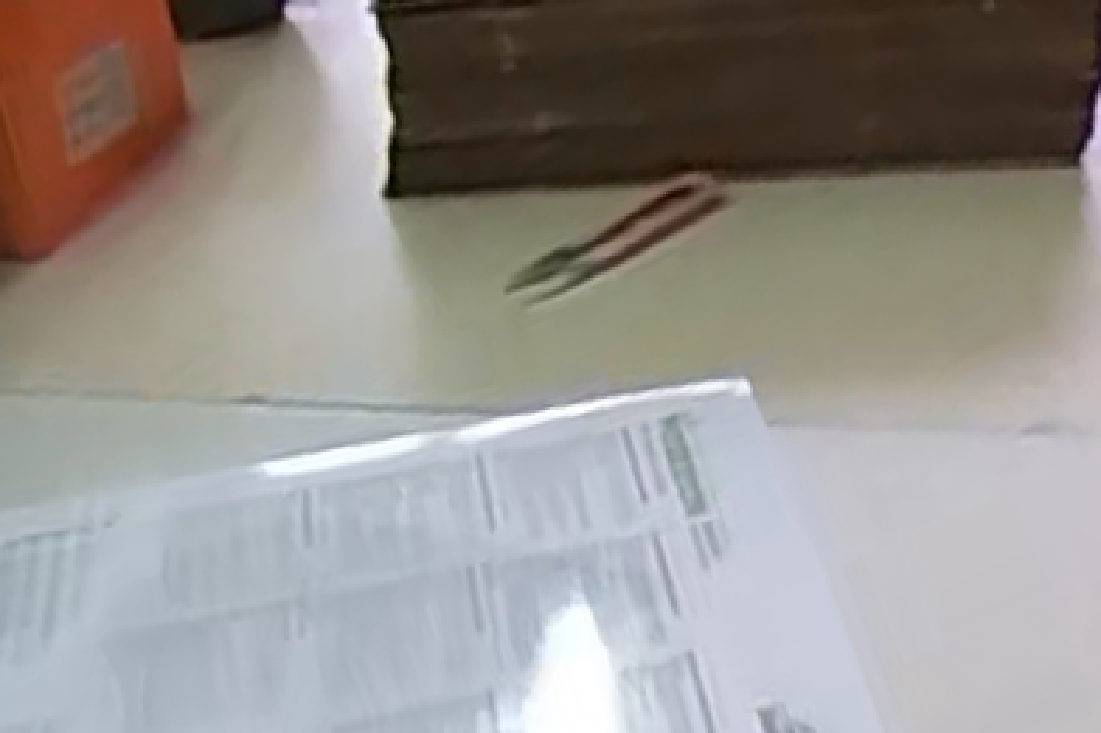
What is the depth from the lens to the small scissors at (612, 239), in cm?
84.4
